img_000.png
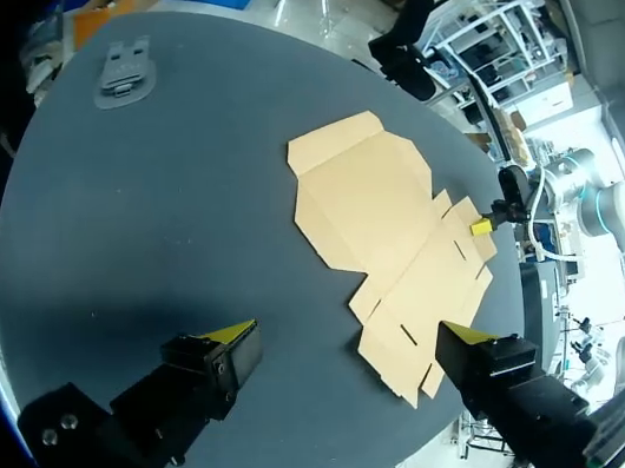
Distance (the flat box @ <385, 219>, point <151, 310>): 29.6 centimeters
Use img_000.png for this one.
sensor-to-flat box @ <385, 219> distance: 32.8 centimeters
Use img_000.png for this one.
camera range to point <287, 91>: 30.1 centimeters
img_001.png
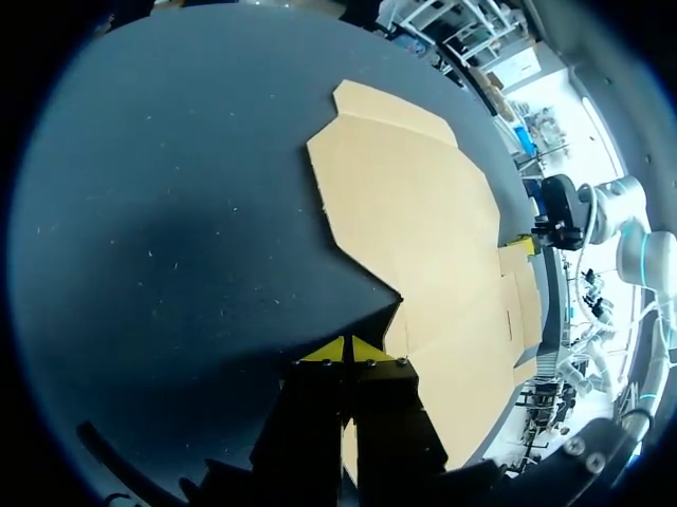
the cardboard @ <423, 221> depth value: 16.3 centimeters
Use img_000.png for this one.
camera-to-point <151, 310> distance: 17.1 centimeters
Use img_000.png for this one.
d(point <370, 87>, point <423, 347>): 46.1 centimeters
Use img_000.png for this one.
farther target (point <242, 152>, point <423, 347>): point <423, 347>
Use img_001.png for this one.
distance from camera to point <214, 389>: 7.3 centimeters
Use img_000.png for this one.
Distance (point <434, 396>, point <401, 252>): 24.4 centimeters
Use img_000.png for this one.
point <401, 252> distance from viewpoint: 32.9 centimeters
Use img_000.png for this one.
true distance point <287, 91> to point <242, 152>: 12.6 centimeters
